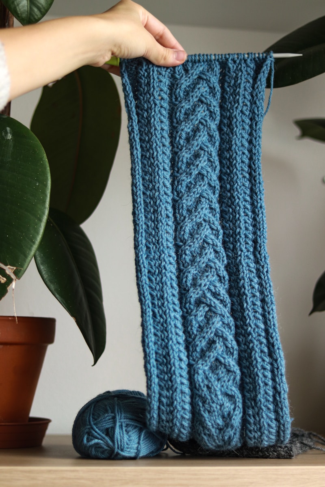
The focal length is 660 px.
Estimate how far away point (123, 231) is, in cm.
123.0
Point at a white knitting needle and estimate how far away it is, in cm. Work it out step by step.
Location: (275, 55)
Edges: (105, 63), (301, 54)
Apparent size = √((301 − 105)² + (63 − 54)²) = 196 px
True size ≈ 26.5 cm
Depth = focal length × true size / apparent size = 660 × 26.5 / 196 = 89.2 cm
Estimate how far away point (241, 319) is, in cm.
78.3
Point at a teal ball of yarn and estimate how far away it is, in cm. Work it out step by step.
Location: (116, 428)
Edges: (73, 425), (165, 436)
Apparent size = √((165 − 73)² + (436 − 425)²) = 93 px
True size ≈ 10.9 cm
Depth = focal length × true size / apparent size = 660 × 10.9 / 93 = 77.4 cm
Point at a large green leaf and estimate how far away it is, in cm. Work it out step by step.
Location: (79, 138)
Edges: (75, 219), (82, 67)
Apparent size = √((82 − 75)² + (219 − 67)²) = 152 px
True size ≈ 25.7 cm
Depth = focal length × true size / apparent size = 660 × 25.7 / 152 = 111.6 cm
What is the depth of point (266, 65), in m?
0.815
